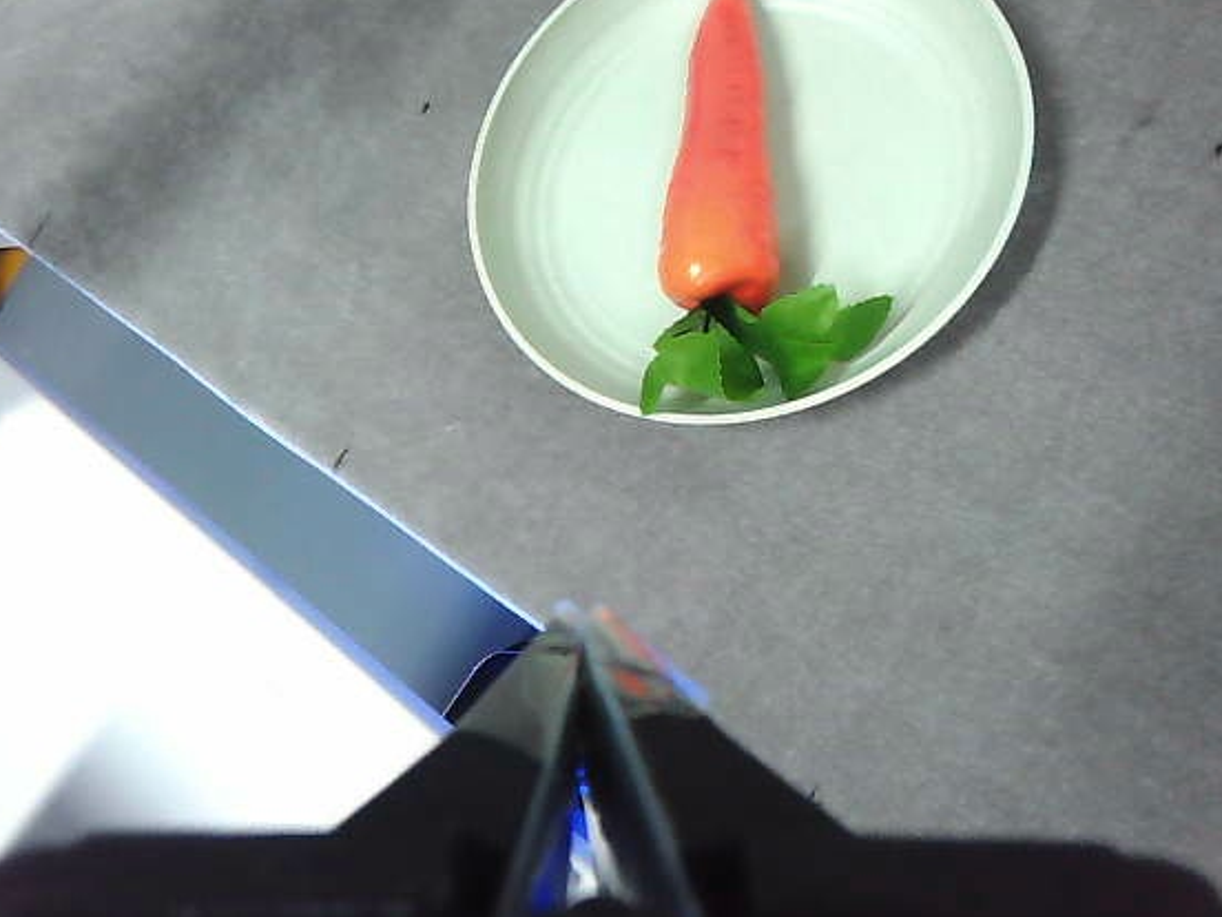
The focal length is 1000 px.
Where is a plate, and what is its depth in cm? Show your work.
Location: (893, 63)
Edges: (472, 170), (1028, 170)
Span in the image = 1028 - 472 = 556 px
True span ≈ 19.8 cm
Depth = focal length * true span / span in the image = 1000 * 19.8 / 556 = 35.6 cm
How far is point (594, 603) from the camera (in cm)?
35.6
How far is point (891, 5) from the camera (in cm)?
36.3
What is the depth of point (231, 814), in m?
0.381
